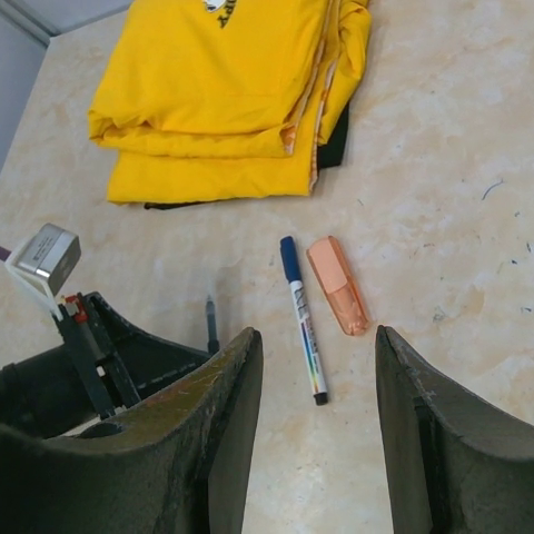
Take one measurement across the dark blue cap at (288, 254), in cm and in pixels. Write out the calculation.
Real size ≈ 3.8 cm
Edges: (285, 237), (294, 280)
Size in pixels = √((294 − 285)² + (280 − 237)²) = 44 px
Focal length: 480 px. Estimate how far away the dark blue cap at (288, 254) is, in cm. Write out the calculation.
Distance = focal length × real size ÷ size in pixels = 480 × 3.8 ÷ 44 = 41.5 cm
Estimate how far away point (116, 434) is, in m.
0.069
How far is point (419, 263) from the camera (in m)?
0.356
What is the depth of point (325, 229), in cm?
40.3
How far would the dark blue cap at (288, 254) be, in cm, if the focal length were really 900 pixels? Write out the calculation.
Distance = focal length × real size ÷ size in pixels = 900 × 3.8 ÷ 44 = 77.7 cm
